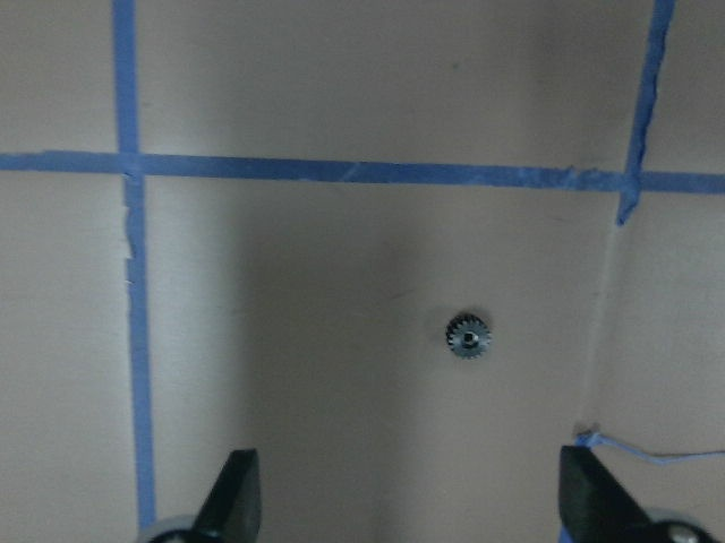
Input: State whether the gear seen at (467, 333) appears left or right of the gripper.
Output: right
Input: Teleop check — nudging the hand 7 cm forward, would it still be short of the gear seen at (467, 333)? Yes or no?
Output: yes
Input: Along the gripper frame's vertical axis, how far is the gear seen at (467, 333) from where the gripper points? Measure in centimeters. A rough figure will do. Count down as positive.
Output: -2
